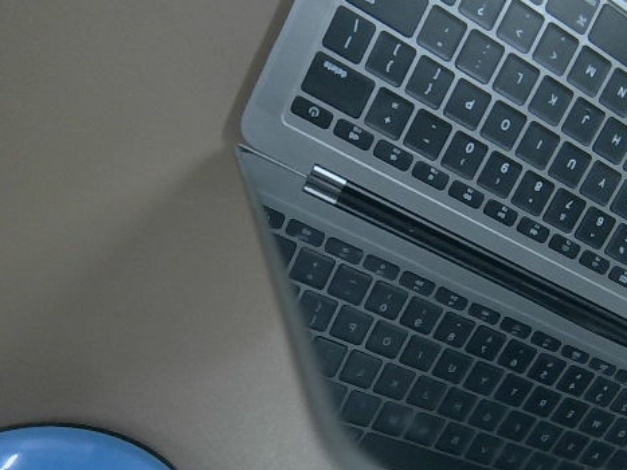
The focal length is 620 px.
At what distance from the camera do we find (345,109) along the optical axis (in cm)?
25.6

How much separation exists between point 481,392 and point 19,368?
21.2cm

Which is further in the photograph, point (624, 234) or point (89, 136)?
point (624, 234)

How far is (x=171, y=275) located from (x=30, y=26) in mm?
106

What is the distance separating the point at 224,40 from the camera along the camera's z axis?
249mm

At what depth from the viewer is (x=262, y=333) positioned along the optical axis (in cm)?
27.9

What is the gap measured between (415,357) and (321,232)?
3.10 inches

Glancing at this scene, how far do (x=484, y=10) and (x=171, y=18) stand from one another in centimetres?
12.4

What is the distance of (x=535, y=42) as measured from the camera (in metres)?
0.265

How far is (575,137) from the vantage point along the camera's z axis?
0.910 feet

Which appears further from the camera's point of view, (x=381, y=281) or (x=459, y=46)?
(x=381, y=281)

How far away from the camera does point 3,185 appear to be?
24.5cm

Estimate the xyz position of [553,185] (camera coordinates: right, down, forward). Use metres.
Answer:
(0.109, -0.022, 0.280)

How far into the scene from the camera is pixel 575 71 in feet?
0.888

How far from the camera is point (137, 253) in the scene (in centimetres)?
26.0

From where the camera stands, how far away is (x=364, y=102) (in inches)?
10.10

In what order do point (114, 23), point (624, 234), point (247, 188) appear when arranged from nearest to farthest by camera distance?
point (114, 23) → point (247, 188) → point (624, 234)

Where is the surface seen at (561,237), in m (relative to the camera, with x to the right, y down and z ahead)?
(0.116, 0.001, 0.287)

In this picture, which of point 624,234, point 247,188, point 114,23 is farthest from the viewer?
point 624,234

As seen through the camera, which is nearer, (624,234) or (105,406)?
(105,406)

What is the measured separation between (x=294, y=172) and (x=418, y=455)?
158 mm

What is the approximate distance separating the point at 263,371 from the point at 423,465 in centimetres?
10.0

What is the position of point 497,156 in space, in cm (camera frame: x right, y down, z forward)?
(8.0, -3.4, 27.2)
